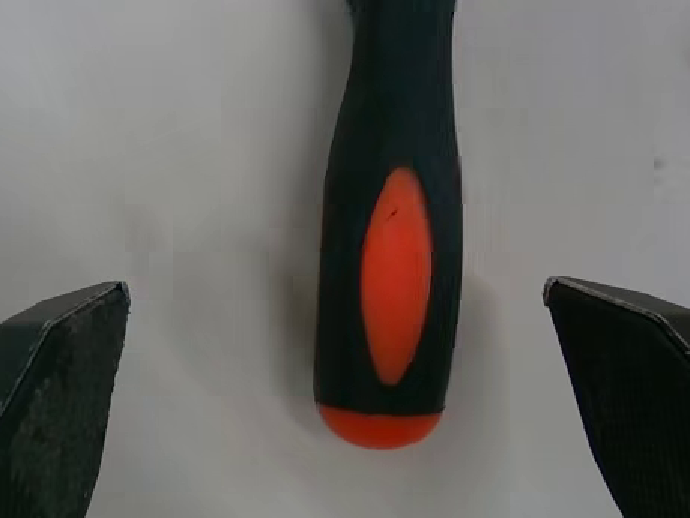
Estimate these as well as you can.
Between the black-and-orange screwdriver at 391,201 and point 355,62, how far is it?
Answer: Around 1.1 in.
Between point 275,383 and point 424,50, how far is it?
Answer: Around 2.8 in.
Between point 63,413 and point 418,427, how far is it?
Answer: Around 2.4 in.
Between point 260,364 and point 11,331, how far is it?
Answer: Around 2.4 in.
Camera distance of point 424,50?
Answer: Around 4.2 in.
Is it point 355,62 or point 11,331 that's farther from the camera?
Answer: Point 355,62.
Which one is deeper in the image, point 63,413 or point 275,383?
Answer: Point 275,383.
